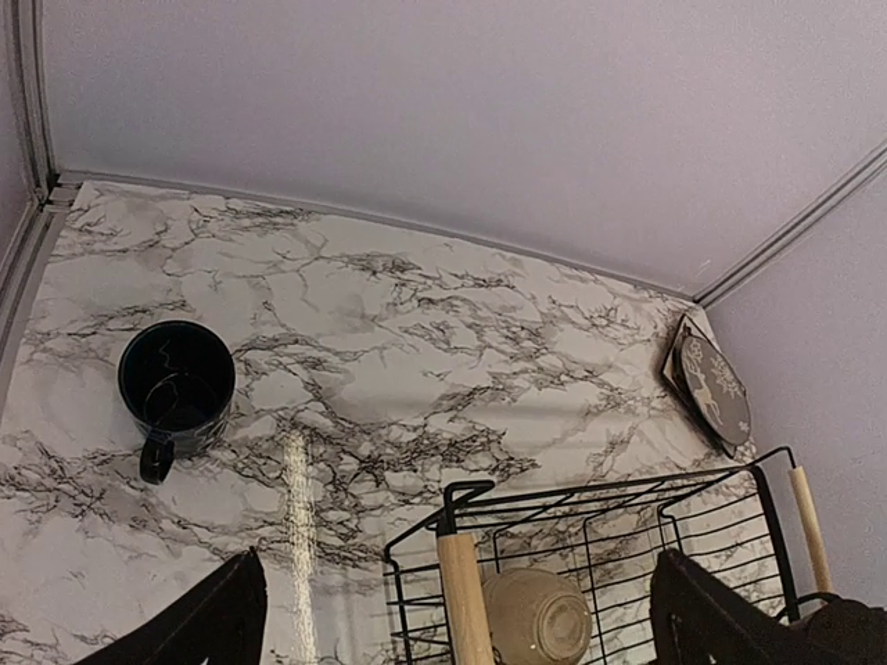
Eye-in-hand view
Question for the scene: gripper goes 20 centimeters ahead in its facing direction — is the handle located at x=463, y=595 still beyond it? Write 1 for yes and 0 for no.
0
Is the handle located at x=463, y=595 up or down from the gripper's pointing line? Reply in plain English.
In the gripper frame, the vertical direction toward the handle located at x=463, y=595 is down.
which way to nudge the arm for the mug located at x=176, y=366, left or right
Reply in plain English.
In this image, the mug located at x=176, y=366 sits on the gripper's left.
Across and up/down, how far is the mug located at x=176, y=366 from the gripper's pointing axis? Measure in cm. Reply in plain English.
The in-plane displacement from the gripper axis to the mug located at x=176, y=366 amounts to 22.6 centimeters left and 7.1 centimeters down.
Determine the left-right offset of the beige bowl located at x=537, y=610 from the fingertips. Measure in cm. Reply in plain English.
The off-center distance of the beige bowl located at x=537, y=610 from the gripper centerline is 6.6 centimeters right.
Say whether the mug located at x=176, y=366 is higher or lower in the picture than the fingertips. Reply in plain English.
The mug located at x=176, y=366 is higher in the picture.
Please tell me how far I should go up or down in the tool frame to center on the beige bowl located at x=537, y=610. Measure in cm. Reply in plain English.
The gripper's vertical error to the beige bowl located at x=537, y=610, expressed in its own frame, is 24.6 centimeters down.
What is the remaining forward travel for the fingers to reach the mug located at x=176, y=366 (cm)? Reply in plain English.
Projected onto the approach axis, the distance from the fingertips to the mug located at x=176, y=366 comes to 23.4 centimeters.
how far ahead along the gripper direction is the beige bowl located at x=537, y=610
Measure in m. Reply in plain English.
The along-axis distance from the fingertips to the beige bowl located at x=537, y=610 works out to 0.148 meters.
